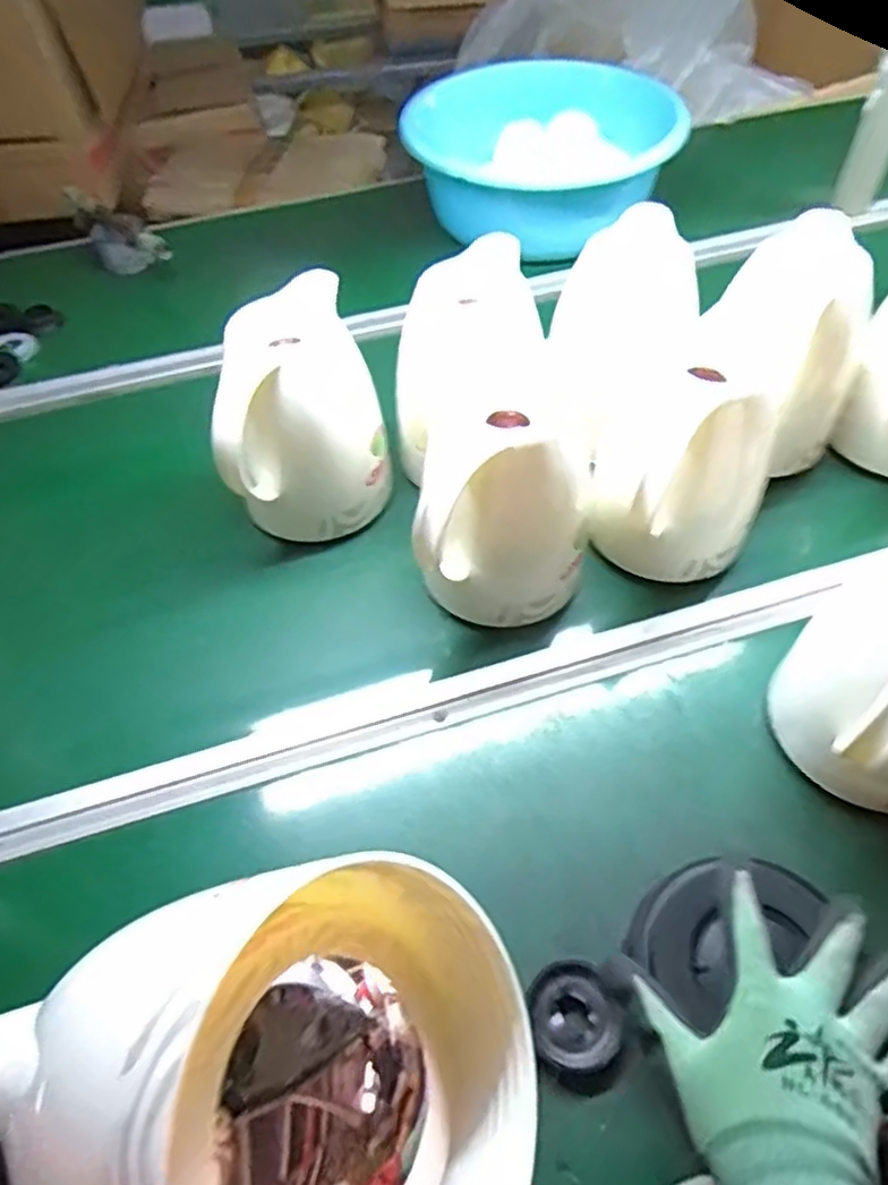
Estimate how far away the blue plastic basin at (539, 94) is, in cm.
109.1
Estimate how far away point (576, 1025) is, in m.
0.495
